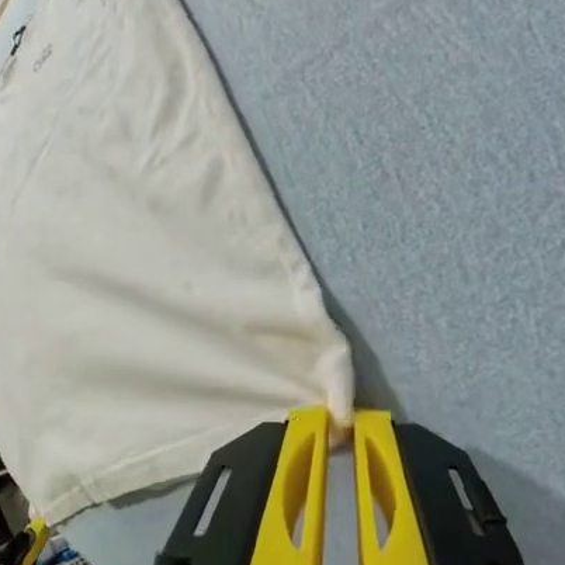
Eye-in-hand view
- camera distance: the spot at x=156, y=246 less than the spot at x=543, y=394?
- No
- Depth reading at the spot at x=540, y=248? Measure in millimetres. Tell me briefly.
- It's roughly 138 millimeters from the lens.
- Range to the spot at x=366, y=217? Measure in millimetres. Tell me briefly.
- Roughly 183 millimeters.
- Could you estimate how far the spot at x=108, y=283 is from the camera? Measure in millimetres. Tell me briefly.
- I'd estimate 299 millimeters.
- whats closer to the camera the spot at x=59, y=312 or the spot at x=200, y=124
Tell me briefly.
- The spot at x=200, y=124, I think.
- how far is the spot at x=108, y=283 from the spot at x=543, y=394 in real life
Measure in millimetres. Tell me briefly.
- They're about 295 millimeters apart.
